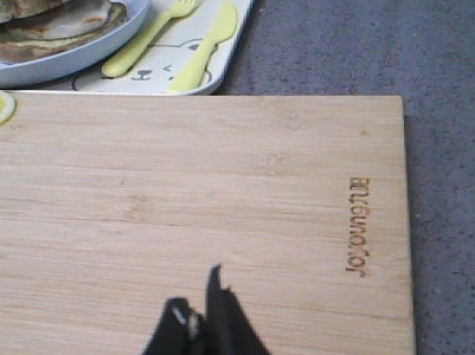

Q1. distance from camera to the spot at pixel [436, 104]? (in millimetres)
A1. About 400mm.

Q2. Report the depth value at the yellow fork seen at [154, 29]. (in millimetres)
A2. The yellow fork seen at [154, 29] sits about 517mm away.

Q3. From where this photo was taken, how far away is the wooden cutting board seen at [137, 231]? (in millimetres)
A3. About 305mm from the camera.

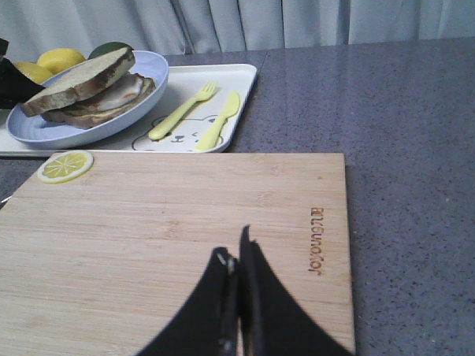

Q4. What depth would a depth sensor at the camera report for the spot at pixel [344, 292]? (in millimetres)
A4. Maybe 258mm.

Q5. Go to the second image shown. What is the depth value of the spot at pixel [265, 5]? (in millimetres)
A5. Around 673mm.

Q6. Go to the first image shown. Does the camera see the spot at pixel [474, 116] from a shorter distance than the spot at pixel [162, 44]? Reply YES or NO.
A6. YES

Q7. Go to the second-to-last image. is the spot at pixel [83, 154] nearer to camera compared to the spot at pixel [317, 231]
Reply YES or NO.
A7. NO

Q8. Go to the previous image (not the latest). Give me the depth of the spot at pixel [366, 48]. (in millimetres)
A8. Depth: 469mm.

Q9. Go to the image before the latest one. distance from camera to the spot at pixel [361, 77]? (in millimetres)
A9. It's 436mm away.

